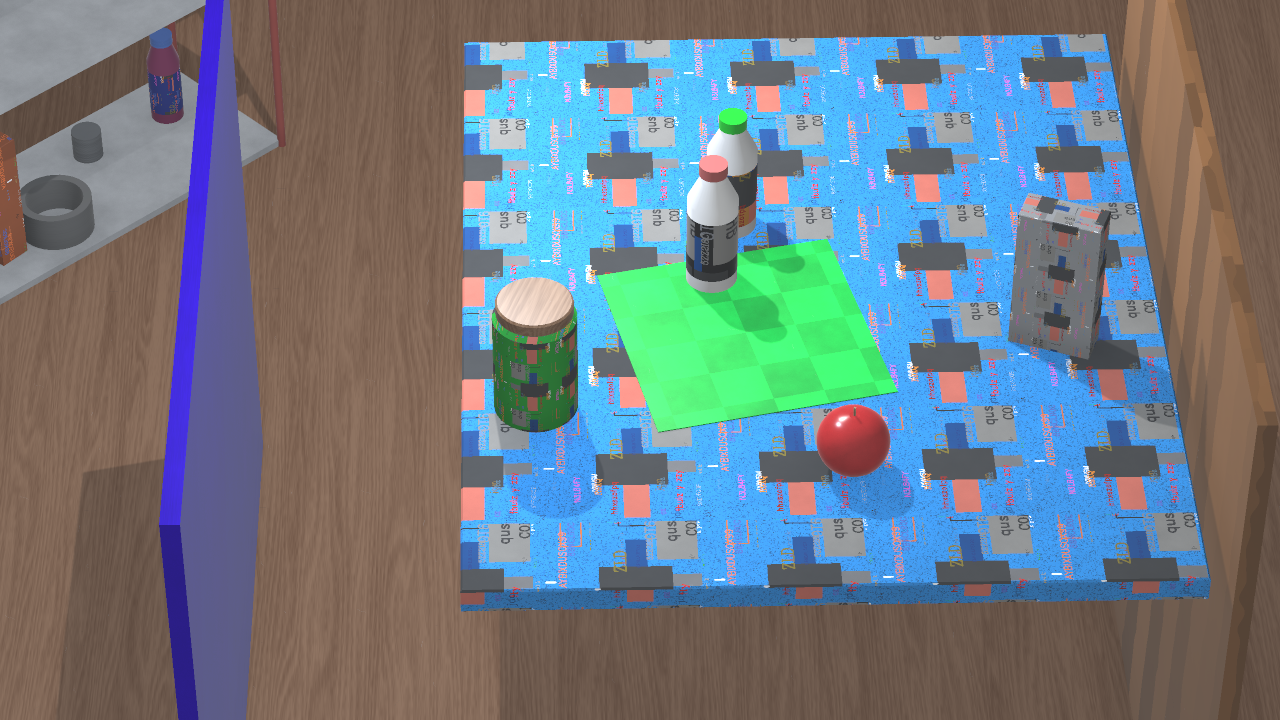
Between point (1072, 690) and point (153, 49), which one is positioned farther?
point (153, 49)

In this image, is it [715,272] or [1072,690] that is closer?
[715,272]

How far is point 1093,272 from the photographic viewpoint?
4.192 meters

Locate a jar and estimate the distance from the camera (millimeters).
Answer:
(535,355), 4104 millimeters

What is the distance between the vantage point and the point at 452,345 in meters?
5.234

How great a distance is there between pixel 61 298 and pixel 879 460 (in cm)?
156.2

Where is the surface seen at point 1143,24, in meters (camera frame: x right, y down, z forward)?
(0.559, -0.372, 4.569)

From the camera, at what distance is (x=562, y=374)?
4134 millimetres

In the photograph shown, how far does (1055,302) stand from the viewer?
13.893 feet

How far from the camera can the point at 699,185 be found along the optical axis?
4277 mm

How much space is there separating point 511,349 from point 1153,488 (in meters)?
0.657

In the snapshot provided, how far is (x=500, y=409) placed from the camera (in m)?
4.176

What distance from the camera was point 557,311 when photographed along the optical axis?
410.2 cm

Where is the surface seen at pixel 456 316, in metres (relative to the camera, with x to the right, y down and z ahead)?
(-0.235, -0.056, 5.277)

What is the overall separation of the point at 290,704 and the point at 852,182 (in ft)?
2.971

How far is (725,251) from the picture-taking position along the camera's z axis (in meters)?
4.314

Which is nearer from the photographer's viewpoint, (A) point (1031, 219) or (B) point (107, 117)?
(A) point (1031, 219)

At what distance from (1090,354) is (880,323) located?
0.222 m
